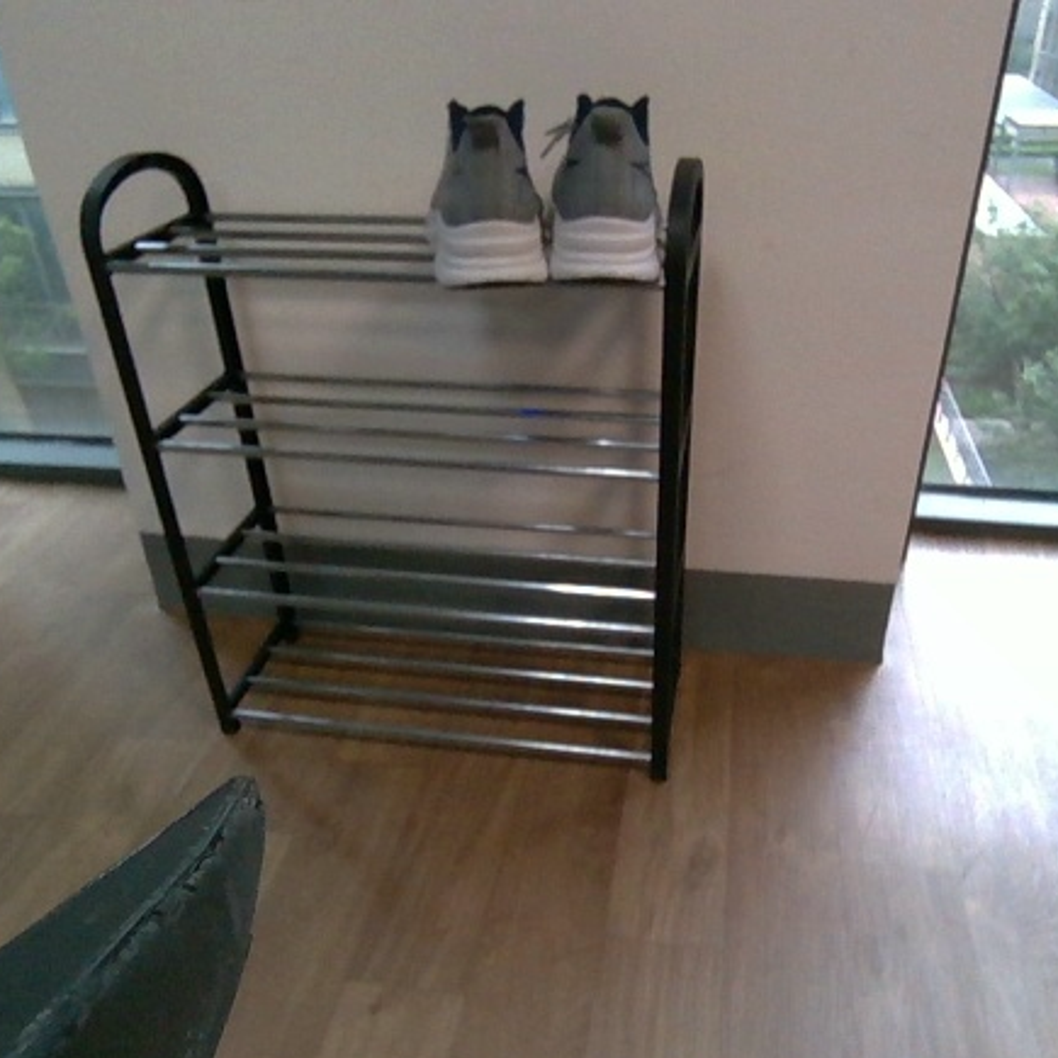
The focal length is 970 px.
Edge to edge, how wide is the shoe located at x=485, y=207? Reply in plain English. I'd put it at 73 millimetres.
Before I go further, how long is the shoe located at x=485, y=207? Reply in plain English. 125 millimetres or so.
